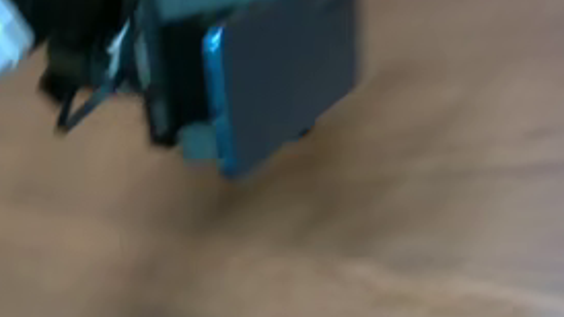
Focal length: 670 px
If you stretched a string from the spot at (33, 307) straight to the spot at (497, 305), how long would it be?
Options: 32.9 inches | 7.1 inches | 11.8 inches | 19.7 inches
19.7 inches
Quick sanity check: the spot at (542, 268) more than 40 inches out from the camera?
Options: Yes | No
No
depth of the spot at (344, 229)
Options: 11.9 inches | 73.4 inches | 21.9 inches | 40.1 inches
21.9 inches
